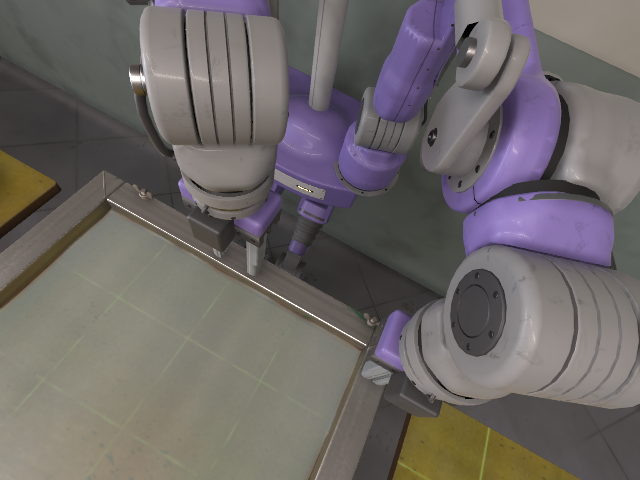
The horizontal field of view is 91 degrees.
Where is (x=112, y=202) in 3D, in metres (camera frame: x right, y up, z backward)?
(-0.272, 0.049, -0.413)

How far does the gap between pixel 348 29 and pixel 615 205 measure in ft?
2.76

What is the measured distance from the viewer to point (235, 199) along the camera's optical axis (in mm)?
226

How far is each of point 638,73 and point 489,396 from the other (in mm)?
816

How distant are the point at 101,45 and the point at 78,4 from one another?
14.3 centimetres

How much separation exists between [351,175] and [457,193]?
1.821 feet

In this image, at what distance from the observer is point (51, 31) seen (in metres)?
1.38

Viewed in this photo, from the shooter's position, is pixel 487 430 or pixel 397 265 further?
pixel 397 265

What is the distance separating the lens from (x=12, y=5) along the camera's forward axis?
1.37m

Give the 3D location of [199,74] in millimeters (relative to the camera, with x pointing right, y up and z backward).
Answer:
(-57, 78, -149)

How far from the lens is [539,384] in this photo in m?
0.13

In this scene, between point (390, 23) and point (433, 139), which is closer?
point (433, 139)

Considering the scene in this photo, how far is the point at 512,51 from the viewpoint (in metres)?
0.12

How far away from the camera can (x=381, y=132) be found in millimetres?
603

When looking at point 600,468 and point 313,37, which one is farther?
point 600,468

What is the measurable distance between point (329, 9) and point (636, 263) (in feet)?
3.69

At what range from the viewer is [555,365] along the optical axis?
0.12 meters

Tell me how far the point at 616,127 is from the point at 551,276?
8.7cm

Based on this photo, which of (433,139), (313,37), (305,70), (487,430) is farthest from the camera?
(305,70)

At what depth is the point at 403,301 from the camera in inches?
59.81

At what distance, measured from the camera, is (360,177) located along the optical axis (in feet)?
2.37

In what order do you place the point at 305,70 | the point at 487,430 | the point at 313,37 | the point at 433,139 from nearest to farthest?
the point at 433,139 → the point at 487,430 → the point at 313,37 → the point at 305,70

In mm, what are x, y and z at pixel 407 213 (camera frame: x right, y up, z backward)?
(343, 104, -1235)
